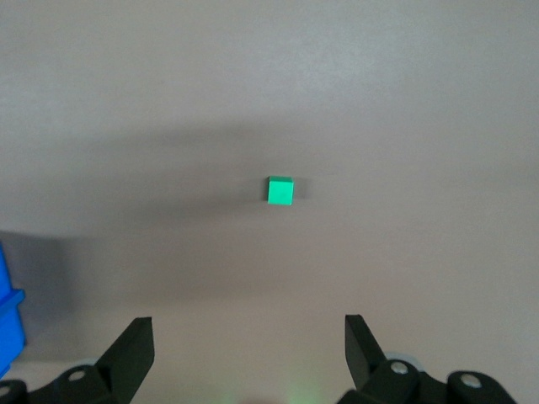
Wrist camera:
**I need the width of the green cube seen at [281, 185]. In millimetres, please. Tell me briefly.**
Looks like 35 mm.

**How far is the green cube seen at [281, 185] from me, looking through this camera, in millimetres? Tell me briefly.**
I'd estimate 485 mm.

